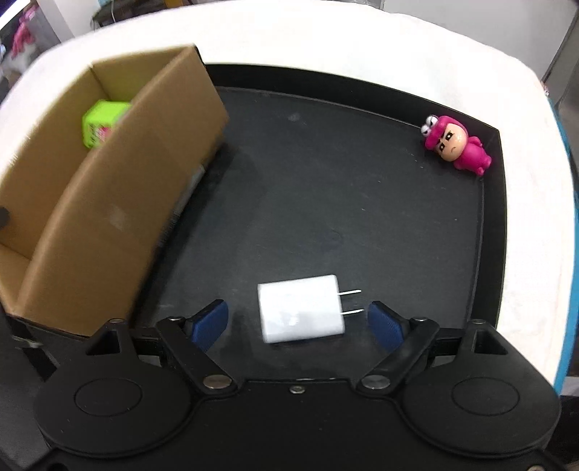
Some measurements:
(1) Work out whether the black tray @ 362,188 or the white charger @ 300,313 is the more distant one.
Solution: The black tray
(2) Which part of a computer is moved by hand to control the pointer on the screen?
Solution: The mouse
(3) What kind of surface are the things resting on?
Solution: They are on a dark, flat surface with a raised black rim and a white area around it.
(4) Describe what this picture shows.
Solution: A black gripper reaches toward a small white plug with two metal prongs on a dark surface, with a small pink figure at the upper right and an open cardboard box holding a green item at the left.
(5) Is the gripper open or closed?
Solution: The gripper is open.
